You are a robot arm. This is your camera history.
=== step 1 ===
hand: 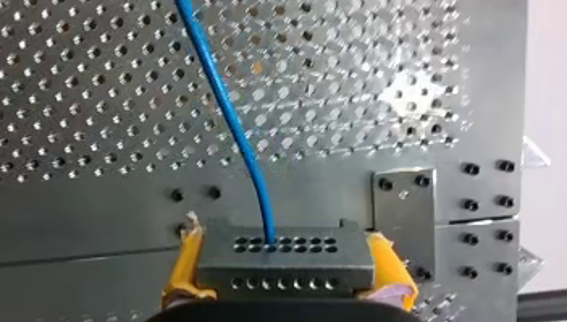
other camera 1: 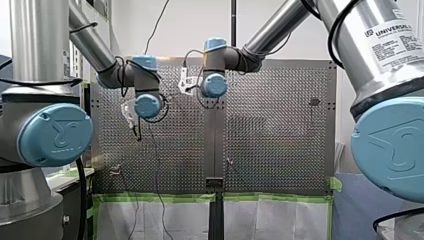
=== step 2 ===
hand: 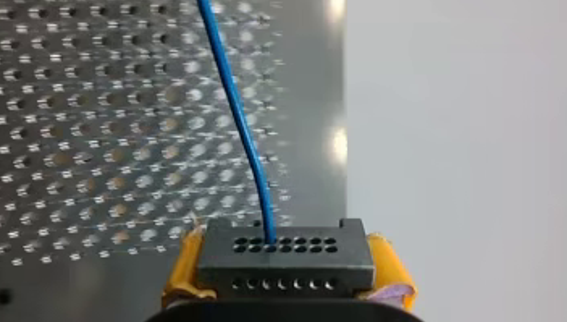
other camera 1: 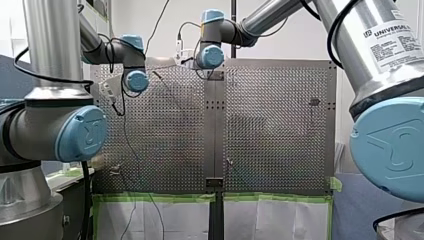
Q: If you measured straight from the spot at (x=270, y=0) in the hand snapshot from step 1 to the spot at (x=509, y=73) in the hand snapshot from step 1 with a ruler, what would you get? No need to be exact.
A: 20 cm
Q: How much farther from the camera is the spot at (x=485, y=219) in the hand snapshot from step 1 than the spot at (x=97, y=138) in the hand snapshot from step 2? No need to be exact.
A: 7 cm
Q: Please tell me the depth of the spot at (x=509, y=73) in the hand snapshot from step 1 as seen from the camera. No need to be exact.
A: 39 cm
